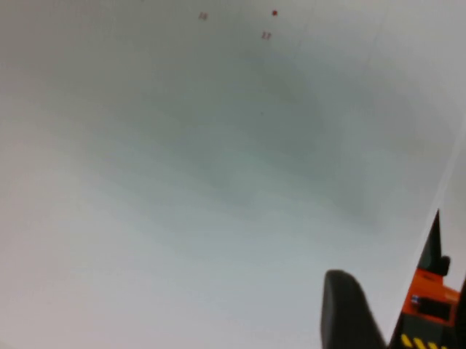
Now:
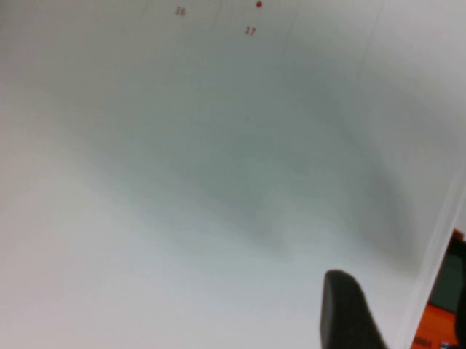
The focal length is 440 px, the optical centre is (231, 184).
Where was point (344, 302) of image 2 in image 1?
on the gripper
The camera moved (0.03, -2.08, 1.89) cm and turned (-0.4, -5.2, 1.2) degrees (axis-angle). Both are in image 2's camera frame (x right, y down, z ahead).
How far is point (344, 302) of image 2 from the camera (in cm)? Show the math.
Same point in image 1: it moves with the camera, so can't triangulate
Depth by eye ≈ 9.5 cm
